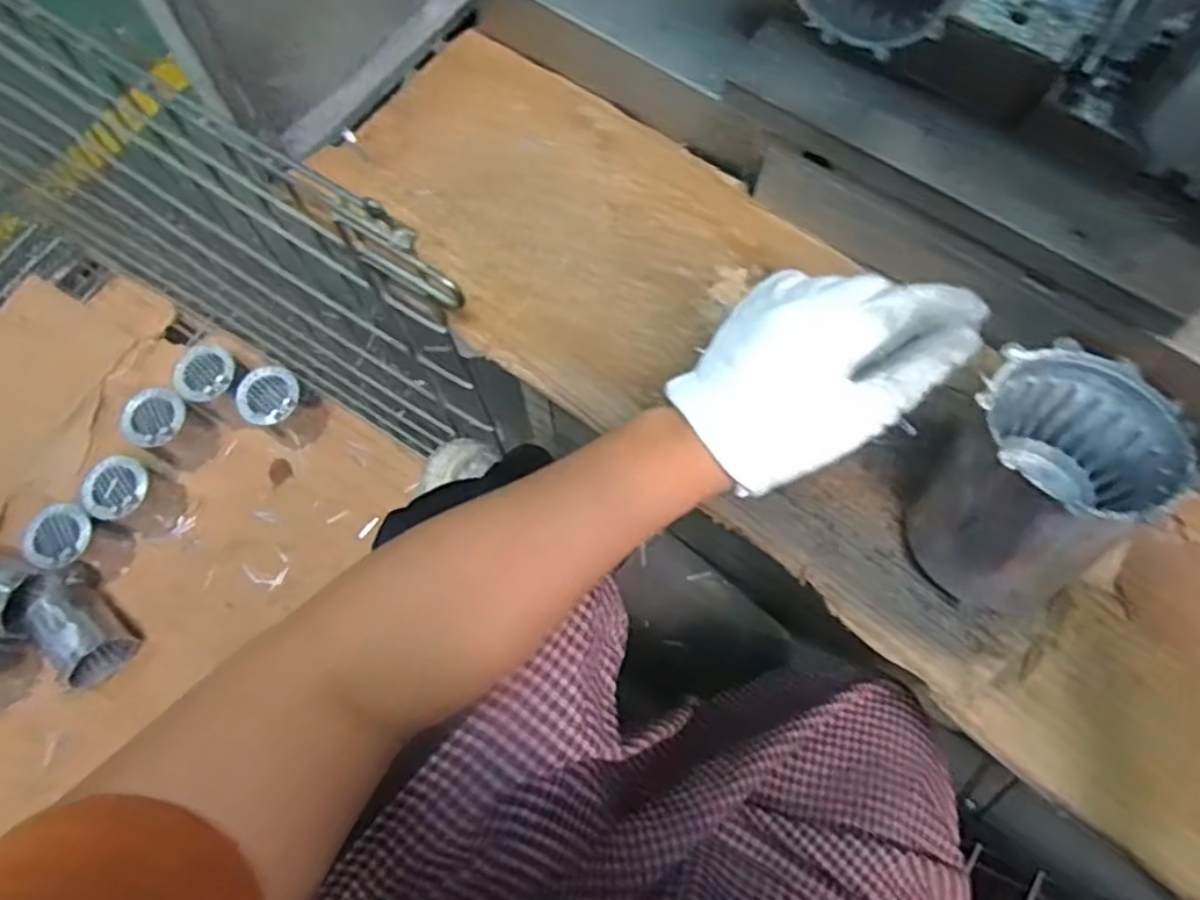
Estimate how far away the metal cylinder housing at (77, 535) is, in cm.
109.4
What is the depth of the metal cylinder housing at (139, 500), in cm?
111.0
